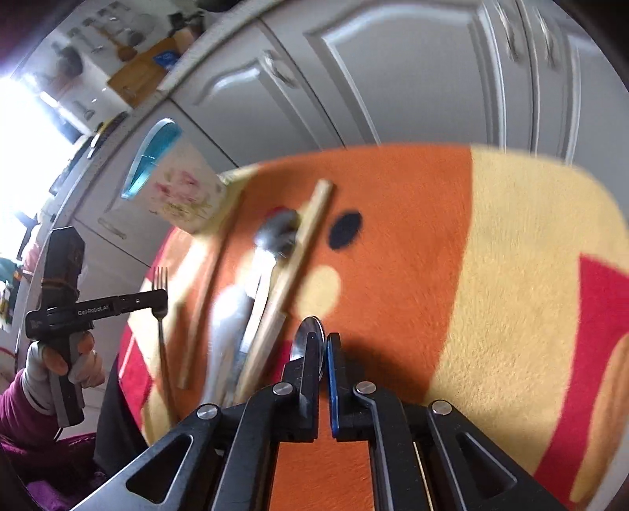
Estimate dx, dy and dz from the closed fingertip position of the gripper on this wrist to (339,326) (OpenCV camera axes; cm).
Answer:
(1.3, -0.7, 1.7)

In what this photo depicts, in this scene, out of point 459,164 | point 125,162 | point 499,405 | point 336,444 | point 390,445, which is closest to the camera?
point 390,445

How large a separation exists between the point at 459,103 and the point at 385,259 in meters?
0.398

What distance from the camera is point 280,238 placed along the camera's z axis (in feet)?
0.651

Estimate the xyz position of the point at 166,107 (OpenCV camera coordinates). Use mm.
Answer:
(-472, -537, 503)

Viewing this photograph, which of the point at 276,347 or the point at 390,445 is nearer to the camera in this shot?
the point at 390,445

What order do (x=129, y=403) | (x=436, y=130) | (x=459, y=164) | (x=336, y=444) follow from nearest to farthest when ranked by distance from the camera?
(x=336, y=444)
(x=459, y=164)
(x=129, y=403)
(x=436, y=130)

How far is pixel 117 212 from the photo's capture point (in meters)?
0.496

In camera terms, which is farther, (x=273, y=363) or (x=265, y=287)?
(x=265, y=287)

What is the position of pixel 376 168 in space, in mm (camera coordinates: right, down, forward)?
(52, -96, 192)

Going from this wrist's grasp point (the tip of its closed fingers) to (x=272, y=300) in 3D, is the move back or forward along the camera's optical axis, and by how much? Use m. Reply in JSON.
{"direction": "forward", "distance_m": 0.050}

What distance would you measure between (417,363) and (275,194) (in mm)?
211

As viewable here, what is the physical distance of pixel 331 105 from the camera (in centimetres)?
42.9

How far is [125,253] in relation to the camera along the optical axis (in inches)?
21.49

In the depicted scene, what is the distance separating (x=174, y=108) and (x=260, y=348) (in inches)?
31.91

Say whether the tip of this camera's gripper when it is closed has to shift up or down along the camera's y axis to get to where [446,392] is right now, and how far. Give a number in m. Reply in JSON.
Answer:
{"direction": "down", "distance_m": 0.021}

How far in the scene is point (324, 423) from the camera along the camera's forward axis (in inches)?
4.81

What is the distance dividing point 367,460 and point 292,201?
21.8 centimetres

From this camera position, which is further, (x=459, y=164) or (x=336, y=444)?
(x=459, y=164)

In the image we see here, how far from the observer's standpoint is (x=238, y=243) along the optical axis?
239mm

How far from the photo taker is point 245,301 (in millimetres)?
182

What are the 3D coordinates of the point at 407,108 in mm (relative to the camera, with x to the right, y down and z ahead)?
(177, -332, 362)

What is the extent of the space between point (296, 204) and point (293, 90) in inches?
15.65

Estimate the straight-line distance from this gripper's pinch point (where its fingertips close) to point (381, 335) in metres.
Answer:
0.036

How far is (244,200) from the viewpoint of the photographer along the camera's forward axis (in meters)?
0.276

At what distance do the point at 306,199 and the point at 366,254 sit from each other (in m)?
0.092

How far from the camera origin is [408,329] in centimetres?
12.6
